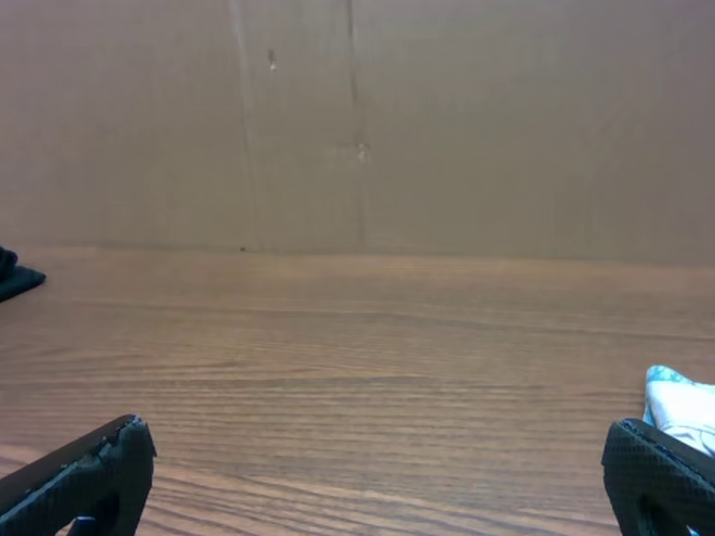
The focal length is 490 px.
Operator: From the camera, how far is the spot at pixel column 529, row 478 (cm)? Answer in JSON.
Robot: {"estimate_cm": 31.0}
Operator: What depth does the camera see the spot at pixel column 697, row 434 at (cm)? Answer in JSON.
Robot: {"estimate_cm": 28.8}
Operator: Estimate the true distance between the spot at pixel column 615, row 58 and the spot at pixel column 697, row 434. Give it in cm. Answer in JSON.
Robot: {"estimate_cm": 40.3}
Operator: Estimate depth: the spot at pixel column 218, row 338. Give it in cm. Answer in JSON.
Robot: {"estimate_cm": 49.0}
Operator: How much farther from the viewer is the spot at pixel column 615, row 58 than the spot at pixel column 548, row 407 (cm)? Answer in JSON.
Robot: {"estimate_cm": 14.0}
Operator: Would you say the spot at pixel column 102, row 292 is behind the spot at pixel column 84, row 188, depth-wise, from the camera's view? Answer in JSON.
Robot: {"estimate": false}
